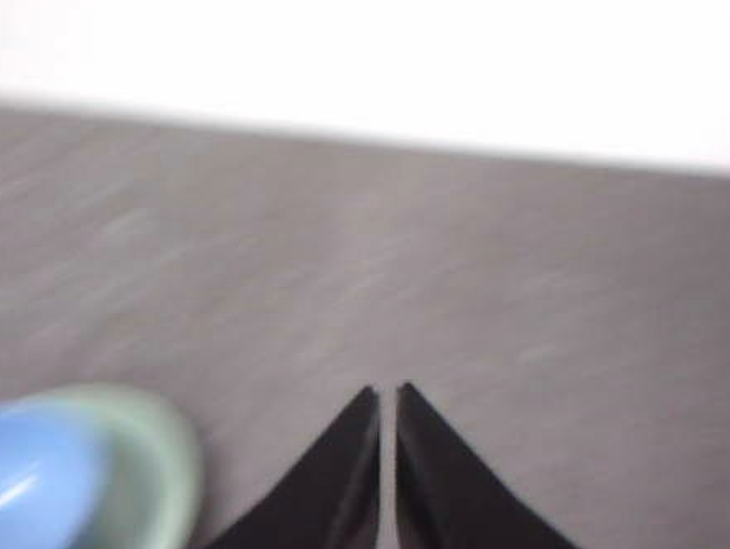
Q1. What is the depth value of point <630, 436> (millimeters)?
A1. 493 mm

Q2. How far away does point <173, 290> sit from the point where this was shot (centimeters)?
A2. 63.7 cm

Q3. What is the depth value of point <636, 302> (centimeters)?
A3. 59.0 cm

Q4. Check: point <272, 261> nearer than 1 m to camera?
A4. yes

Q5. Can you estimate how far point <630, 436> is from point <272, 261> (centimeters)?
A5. 32.8 cm

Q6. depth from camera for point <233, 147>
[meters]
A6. 0.816 m

